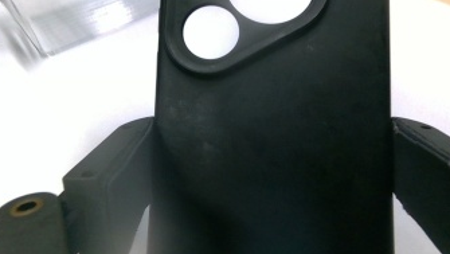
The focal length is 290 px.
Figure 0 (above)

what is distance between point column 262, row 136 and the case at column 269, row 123 0.004 meters.
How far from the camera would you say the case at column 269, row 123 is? 0.079 meters.
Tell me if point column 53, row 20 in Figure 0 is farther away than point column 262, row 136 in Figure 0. Yes.
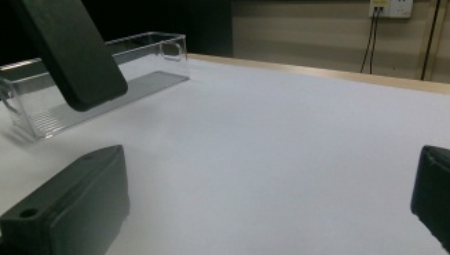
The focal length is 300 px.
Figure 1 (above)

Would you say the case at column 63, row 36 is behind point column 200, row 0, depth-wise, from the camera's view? No.
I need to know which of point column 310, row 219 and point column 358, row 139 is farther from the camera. Point column 358, row 139.
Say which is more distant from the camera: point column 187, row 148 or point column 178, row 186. Point column 187, row 148.
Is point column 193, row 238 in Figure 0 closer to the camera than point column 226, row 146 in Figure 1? Yes.
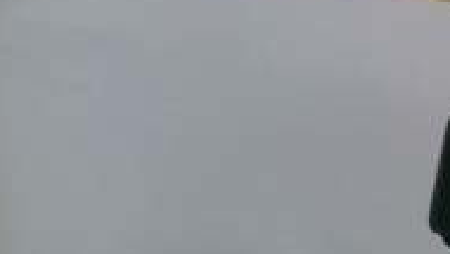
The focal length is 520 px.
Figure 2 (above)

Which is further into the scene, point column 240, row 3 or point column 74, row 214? Point column 240, row 3.
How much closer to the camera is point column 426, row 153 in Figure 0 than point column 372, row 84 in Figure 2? 0.239 meters.
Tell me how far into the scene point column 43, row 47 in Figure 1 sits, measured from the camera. 0.235 meters.
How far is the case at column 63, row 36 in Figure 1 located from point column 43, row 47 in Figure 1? 0.021 meters.
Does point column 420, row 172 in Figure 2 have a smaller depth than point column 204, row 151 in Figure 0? No.
